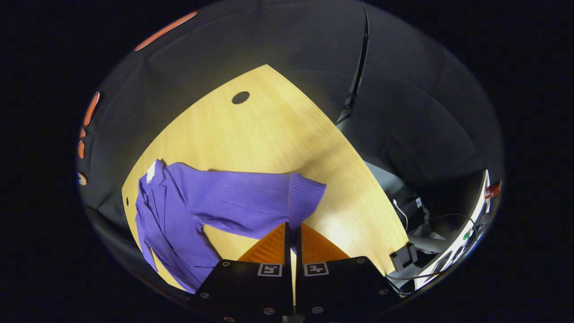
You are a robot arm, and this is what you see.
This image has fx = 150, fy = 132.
Which of the counter at pixel (269, 130) and point (382, 75) is at the front, depth-wise? Answer in JSON. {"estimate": "counter at pixel (269, 130)"}
Let me know the depth of point (260, 84). (Unit: centimetres) Answer in JSON. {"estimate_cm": 35.4}
checking depth order, point (213, 113) or point (354, 93) nearer the camera? Answer in JSON. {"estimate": "point (213, 113)"}
Tell me if point (372, 180) is nearer to the camera than 16 cm. Answer in JSON. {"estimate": false}
Range to point (205, 88) in centimetres? Answer in JSON. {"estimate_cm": 36.3}
Estimate depth: point (192, 103). (Unit: centimetres) Answer in JSON. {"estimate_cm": 39.1}
In three-dimensional space, how far apart are point (372, 180) and the counter at pixel (269, 130) in centimetres? Answer in JSON. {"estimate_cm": 23.1}
